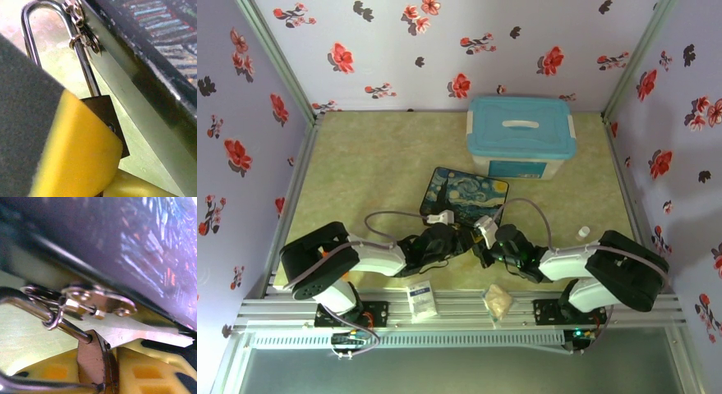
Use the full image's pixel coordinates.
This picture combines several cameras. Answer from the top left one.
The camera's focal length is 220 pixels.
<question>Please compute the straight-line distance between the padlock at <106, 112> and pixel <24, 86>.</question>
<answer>Around 47 mm, point to point.</answer>
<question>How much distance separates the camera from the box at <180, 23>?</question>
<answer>65 mm from the camera.</answer>
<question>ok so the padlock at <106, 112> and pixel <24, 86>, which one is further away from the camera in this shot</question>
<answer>The padlock at <106, 112> lies farther out.</answer>
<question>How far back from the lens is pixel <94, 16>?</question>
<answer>Roughly 83 mm.</answer>
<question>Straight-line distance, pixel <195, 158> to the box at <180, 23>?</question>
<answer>Estimated: 41 mm.</answer>
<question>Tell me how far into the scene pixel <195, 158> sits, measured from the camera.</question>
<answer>Estimated at 63 mm.</answer>
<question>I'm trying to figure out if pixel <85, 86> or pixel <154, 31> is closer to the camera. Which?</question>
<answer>That's pixel <154, 31>.</answer>
